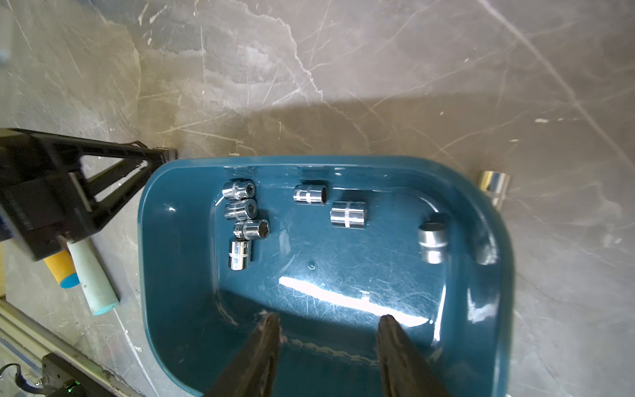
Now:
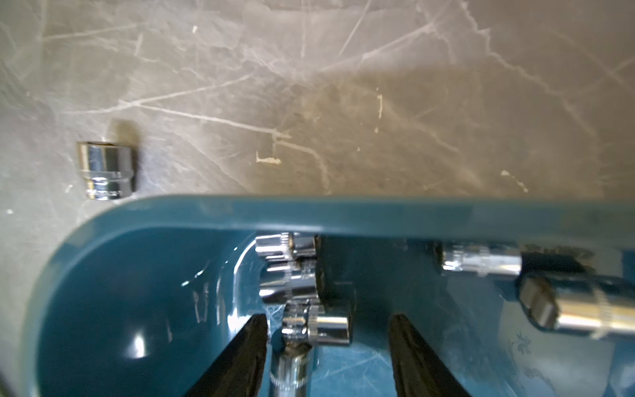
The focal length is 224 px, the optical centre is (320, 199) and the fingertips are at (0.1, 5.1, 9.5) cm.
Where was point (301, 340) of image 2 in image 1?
[243, 237]
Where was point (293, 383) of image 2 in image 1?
[239, 255]
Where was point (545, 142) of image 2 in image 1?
[347, 142]
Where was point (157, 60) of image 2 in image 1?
[187, 107]
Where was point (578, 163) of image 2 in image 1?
[361, 151]
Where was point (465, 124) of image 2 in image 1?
[315, 134]
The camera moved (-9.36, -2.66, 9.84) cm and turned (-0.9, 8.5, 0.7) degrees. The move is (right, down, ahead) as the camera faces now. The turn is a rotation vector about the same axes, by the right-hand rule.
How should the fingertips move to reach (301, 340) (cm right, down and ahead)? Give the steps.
Same point in image 1: (243, 237)
Lens distortion: small
Without the rotation = (243, 237) rotated by (0.9, -8.5, -0.7) degrees = (204, 237)
Shift in y = 237 - 340 = -103 px
Pixels from centre = 237 - 199 = 38 px
Depth = (focal length × move down - pixels from centre × move ahead) / shift = (224 × (-2.66) - 38 × 9.84) / (-103) = (-595.84 - 373.92) / (-103) = -969.76 / (-103) = 9.4 cm
Right of the camera ≈ -0.8 cm
Down from the camera ≈ 5.6 cm
From the fingertips = (right, down, depth) - fingertips = (-0.8, 5.6, 9.4) - (0.1, 5.1, 9.5) = (-0.9, 0.5, -0.1) cm
Between the fingers? yes
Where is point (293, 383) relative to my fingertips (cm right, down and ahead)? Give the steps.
Same point in image 1: (239, 255)
Lens distortion: small
Without the rotation = (239, 255) rotated by (0.9, -8.5, -0.7) degrees = (200, 256)
Shift in y = 256 - 383 = -127 px
Pixels from centre = 256 - 199 = 57 px
Depth = (focal length × move down - pixels from centre × move ahead) / shift = (224 × (-2.66) - 57 × 9.84) / (-127) = (-595.84 - 560.88) / (-127) = -1156.72 / (-127) = 9.1 cm
Right of the camera ≈ -1.1 cm
Down from the camera ≈ 7.0 cm
From the fingertips = (right, down, depth) - fingertips = (-1.1, 7.0, 9.1) - (0.1, 5.1, 9.5) = (-1.2, 1.9, -0.4) cm
Between the fingers? maybe
